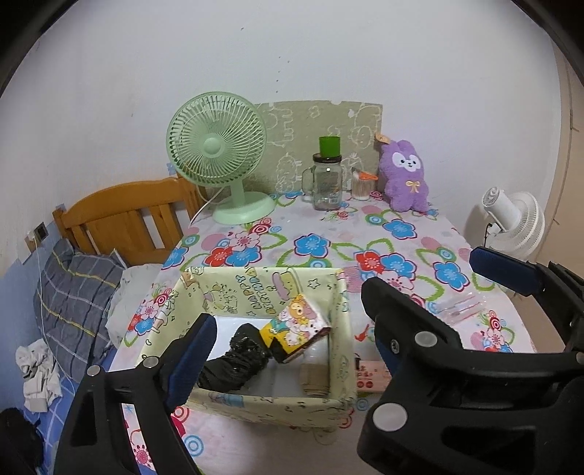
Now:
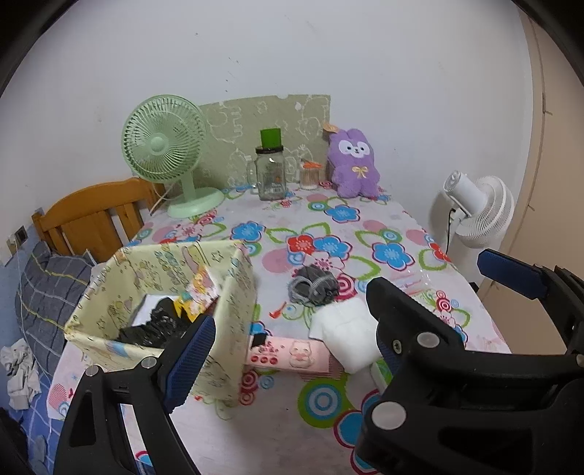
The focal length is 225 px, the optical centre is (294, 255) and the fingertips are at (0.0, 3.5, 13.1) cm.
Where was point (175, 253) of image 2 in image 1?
[263, 278]
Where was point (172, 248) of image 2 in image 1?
[260, 273]
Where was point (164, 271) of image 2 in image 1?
[245, 296]
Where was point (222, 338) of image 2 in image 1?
[340, 372]
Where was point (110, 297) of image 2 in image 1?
[180, 326]
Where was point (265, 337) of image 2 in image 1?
[358, 361]
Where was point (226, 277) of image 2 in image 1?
[339, 311]
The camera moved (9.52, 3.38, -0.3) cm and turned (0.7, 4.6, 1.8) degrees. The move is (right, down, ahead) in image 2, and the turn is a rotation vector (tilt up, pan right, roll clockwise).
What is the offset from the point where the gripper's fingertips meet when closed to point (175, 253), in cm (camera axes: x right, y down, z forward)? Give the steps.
Match in image 1: (263, 278)
Lens distortion: too large to triangulate
Depth by eye ≈ 25.8 cm
Right of the camera ≈ -15.1 cm
Down from the camera ≈ -0.2 cm
Offset = (right, down, depth) - fingertips = (-15.1, -0.2, 25.8) - (0.0, 3.5, 13.1) = (-15.1, -3.7, 12.7) cm
Would the fingertips close on that exact spot? no
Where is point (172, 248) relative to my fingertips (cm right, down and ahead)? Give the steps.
Match in image 1: (260, 273)
Lens distortion: too large to triangulate
Depth by eye ≈ 25.5 cm
Right of the camera ≈ -15.4 cm
Down from the camera ≈ -0.8 cm
Offset = (right, down, depth) - fingertips = (-15.4, -0.8, 25.5) - (0.0, 3.5, 13.1) = (-15.4, -4.3, 12.4) cm
Would the fingertips close on that exact spot? no
